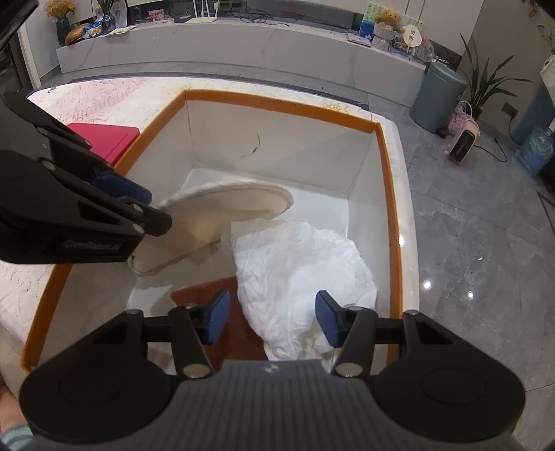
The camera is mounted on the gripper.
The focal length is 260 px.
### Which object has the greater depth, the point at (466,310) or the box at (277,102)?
point at (466,310)

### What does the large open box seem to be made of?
It seems to be made of cardboard.

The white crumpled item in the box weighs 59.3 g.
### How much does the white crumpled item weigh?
59.3 g

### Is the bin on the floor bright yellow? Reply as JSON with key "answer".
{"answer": "no"}

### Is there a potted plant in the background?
Yes, there is.

